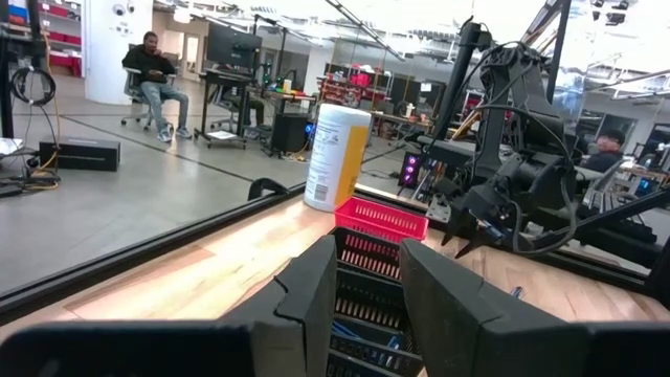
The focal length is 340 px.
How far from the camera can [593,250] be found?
2.428 feet

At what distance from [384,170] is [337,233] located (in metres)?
2.979

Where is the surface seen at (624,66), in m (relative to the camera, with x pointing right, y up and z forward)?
(3.001, 1.309, 3.511)

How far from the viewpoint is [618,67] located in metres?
3.530

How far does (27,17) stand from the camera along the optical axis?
2382 mm

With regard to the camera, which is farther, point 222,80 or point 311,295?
point 222,80

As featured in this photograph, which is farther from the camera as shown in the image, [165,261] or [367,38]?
[367,38]

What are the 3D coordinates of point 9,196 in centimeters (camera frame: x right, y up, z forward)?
(-187.6, -2.7, 192.1)

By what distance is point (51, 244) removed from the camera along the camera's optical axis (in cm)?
160.1

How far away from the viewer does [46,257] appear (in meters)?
1.509

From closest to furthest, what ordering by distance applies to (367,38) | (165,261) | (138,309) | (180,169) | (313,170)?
1. (138,309)
2. (165,261)
3. (313,170)
4. (180,169)
5. (367,38)

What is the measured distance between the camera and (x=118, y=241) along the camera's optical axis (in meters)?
1.714

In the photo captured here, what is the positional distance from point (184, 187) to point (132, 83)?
1728 mm

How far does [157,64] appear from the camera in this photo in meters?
3.373

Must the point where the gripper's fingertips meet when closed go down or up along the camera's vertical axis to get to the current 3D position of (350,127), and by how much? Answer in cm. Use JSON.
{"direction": "up", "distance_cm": 14.0}

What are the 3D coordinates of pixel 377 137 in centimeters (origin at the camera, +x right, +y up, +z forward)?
(48.5, 66.1, 416.8)

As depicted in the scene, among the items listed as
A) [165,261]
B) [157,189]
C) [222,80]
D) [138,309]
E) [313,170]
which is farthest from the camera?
[222,80]

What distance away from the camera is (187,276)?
0.394m

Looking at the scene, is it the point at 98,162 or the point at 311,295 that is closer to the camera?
the point at 311,295

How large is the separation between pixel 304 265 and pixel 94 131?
12.494ft

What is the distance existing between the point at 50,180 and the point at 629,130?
5175 mm

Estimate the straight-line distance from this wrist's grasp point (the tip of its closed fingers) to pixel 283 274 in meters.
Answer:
0.039

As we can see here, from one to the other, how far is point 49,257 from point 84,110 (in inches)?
102.84

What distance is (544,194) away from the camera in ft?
1.567

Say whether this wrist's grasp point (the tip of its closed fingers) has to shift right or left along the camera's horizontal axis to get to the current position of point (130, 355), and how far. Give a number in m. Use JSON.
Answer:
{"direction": "left", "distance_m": 0.032}

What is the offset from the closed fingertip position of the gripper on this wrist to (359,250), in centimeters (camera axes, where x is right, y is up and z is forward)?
(1.8, -5.8, 33.6)

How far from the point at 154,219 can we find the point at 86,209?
1.238 feet
